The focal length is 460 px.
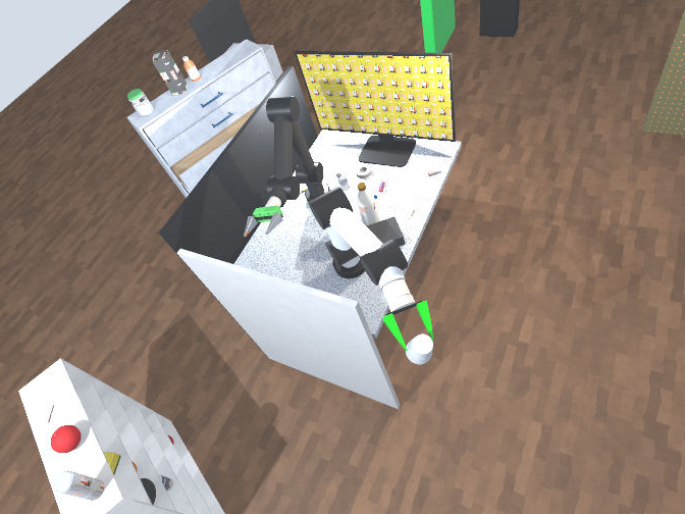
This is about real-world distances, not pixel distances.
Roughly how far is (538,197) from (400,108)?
42.63 inches

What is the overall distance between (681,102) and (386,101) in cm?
163.3

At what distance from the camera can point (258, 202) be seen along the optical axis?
199.3 centimetres

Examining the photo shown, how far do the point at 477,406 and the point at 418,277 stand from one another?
682mm

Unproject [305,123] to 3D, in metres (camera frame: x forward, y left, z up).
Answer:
(2.176, 0.176, 0.629)

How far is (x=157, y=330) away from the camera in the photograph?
2.505 m

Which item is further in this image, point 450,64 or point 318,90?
point 318,90

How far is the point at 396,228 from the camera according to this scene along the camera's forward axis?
1.669m

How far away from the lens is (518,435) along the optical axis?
5.900 ft

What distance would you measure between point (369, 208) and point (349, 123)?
0.469 m

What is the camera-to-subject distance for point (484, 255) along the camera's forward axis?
230.5cm

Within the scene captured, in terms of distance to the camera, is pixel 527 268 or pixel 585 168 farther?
pixel 585 168

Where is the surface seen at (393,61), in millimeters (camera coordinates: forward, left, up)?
(1607, -179, 680)

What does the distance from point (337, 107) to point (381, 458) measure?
1436 mm

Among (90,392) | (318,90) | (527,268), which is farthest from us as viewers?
(527,268)

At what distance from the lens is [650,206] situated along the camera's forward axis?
2249mm

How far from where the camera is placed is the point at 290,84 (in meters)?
2.001

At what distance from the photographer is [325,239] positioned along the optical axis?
1780 millimetres

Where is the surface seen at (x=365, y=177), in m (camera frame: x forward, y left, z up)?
(1.922, -0.096, 0.330)

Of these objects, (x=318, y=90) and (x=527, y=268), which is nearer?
(x=318, y=90)

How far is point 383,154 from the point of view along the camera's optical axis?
196.6 cm

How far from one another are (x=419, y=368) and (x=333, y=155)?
1.019 metres

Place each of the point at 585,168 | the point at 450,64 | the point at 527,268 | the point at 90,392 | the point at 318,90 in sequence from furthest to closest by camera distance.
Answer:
the point at 585,168 > the point at 527,268 > the point at 318,90 > the point at 90,392 > the point at 450,64
